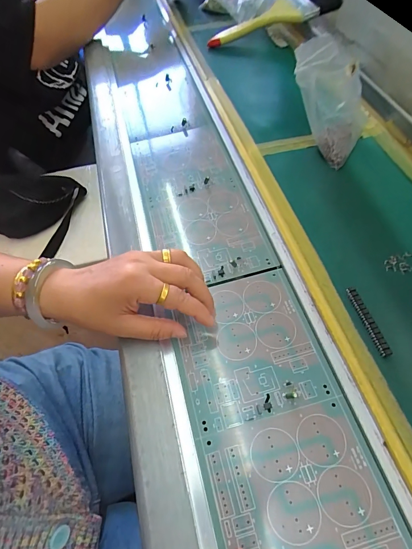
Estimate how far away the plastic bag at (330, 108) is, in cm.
39.0
